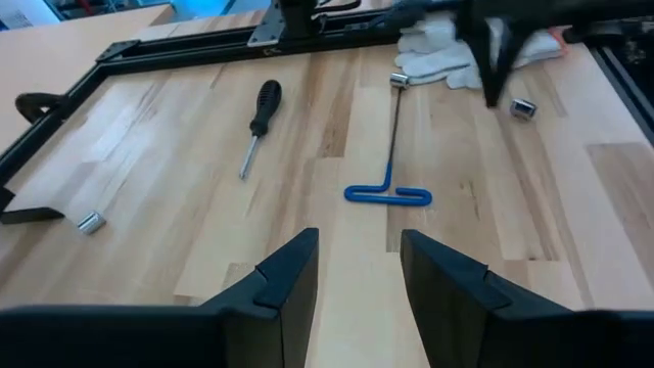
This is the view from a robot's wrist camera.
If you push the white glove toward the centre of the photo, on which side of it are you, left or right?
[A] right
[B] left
[A] right
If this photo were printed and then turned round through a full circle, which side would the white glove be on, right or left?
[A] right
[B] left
[A] right
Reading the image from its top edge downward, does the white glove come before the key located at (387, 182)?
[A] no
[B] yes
[B] yes
